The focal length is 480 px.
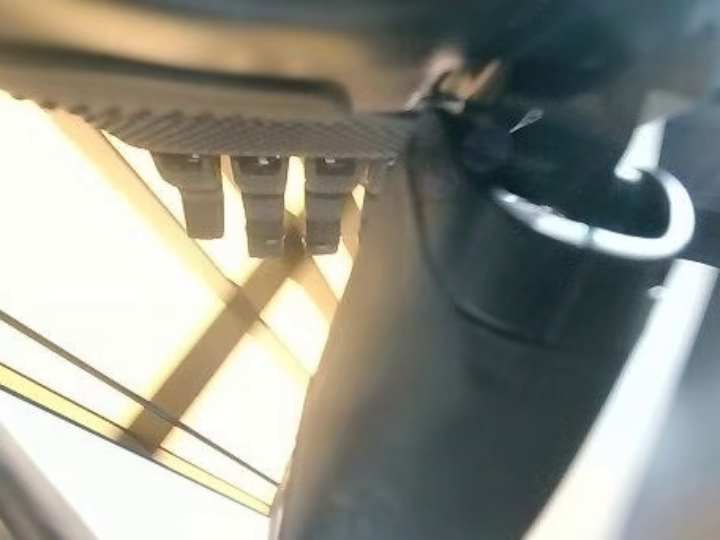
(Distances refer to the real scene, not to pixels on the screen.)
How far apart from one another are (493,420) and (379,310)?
19 mm

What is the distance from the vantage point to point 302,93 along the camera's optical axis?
58mm

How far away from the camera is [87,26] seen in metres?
0.047

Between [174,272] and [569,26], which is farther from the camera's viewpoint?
[174,272]

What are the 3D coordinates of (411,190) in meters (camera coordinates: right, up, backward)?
(0.006, 0.009, -0.056)

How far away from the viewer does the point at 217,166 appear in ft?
0.373

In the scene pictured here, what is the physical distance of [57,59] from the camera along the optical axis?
5.1 cm

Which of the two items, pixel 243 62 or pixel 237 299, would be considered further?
pixel 237 299

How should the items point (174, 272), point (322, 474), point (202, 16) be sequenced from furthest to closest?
point (174, 272), point (322, 474), point (202, 16)

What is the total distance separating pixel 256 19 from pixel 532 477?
63 millimetres

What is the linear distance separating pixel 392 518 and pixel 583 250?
0.048 m

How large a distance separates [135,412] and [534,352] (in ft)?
2.874

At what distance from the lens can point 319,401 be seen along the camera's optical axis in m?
0.072

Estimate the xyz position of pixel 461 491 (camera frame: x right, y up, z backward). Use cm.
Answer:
(1.4, -3.1, -6.6)

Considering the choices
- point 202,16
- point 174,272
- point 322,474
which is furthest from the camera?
point 174,272

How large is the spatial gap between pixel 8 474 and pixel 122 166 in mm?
417

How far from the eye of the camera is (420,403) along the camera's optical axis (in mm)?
61

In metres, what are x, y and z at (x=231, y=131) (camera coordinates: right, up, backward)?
(-0.019, 0.021, -0.071)

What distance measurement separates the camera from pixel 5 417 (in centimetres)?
43.9

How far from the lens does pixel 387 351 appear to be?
61 millimetres

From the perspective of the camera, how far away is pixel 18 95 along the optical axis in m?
0.058
